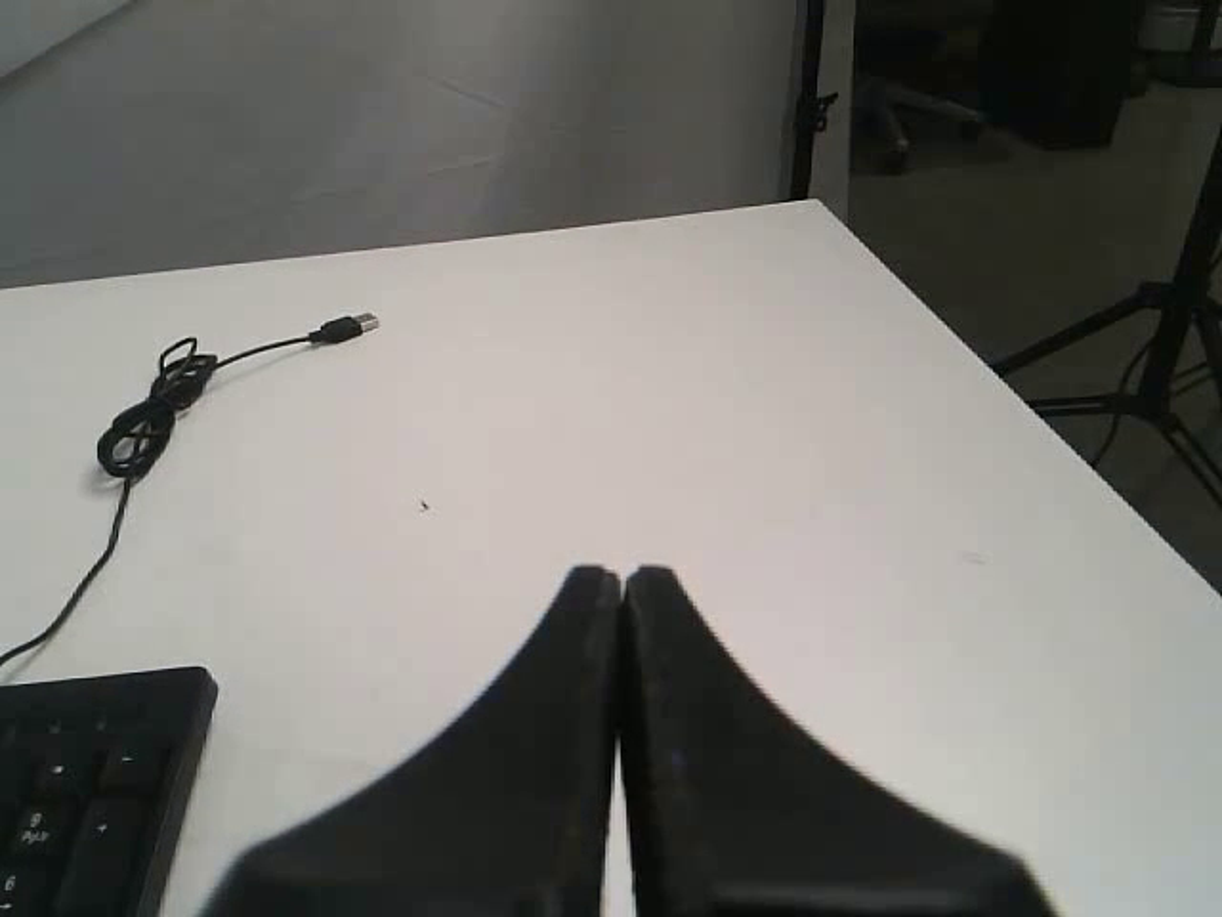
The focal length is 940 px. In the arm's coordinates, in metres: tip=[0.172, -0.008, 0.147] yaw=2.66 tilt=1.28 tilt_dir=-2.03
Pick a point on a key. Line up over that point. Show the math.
Key: at (104, 851)
Going straight down, the gripper lands: below the picture
Gap right in the picture ≈ -0.152 m
Gap up in the picture ≈ 0.067 m
Picture right, in the arm's axes = (cos(yaw), sin(yaw)) = (cos(2.66), sin(2.66)) = (-0.886, 0.463)
Picture up, in the arm's axes = (-sin(yaw), cos(yaw)) = (-0.463, -0.886)
Move = gap right × picture right + gap up × picture up = -0.152 × (-0.886, 0.463) + 0.067 × (-0.463, -0.886) = (0.104, -0.130) m
Target = tip + move = (0.172, -0.008) + (0.104, -0.130) = (0.276, -0.138) m
Distance to move = √(0.104² + (-0.130)²) = 0.166 m
Lined up before moving (within 0.02 m)? 0.166 ≥ 0.02, so no
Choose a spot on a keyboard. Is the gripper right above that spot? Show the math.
Keyboard: at (100, 753)
Going straight down, the gripper lands: below the picture
Gap right in the picture ≈ -0.169 m
Gap up in the picture ≈ 0.100 m
Picture right, in the arm's axes = (cos(yaw), sin(yaw)) = (cos(2.66), sin(2.66)) = (-0.886, 0.463)
Picture up, in the arm's axes = (-sin(yaw), cos(yaw)) = (-0.463, -0.886)
Move = gap right × picture right + gap up × picture up = -0.169 × (-0.886, 0.463) + 0.100 × (-0.463, -0.886) = (0.103, -0.167) m
Target = tip + move = (0.172, -0.008) + (0.103, -0.167) = (0.275, -0.175) m
Distance to move = √(0.103² + (-0.167)²) = 0.196 m
Lined up (within 0.02 m)? 0.196 ≥ 0.02, so no
